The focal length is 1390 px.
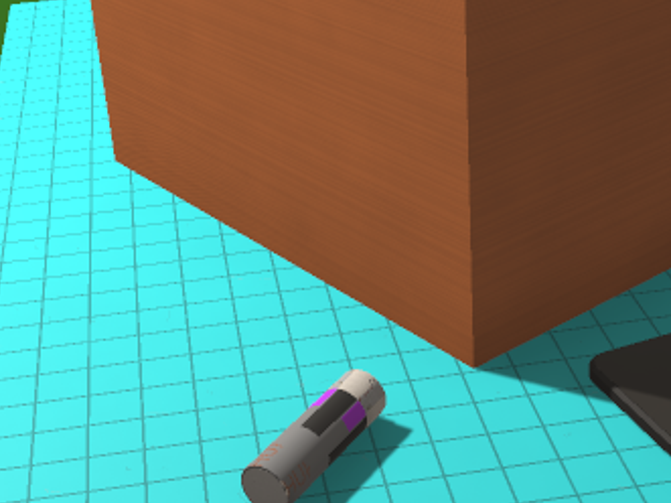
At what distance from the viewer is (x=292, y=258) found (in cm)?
66.8

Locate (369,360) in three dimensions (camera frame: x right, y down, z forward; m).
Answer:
(0.015, 0.046, 0.589)

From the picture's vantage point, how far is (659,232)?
0.63m

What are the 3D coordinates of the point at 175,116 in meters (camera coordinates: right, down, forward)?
(-0.082, -0.069, 0.716)

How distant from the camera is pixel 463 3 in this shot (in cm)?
50.5

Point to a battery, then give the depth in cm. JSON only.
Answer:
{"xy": [313, 443], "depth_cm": 50.8}

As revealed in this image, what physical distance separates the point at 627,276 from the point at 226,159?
20.4 cm

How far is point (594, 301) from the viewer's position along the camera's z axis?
614 millimetres

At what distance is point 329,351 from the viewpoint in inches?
23.51

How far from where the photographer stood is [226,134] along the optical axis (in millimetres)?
679

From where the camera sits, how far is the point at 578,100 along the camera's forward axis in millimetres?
561

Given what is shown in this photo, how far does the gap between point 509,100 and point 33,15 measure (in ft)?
1.96

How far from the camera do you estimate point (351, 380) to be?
0.54 m
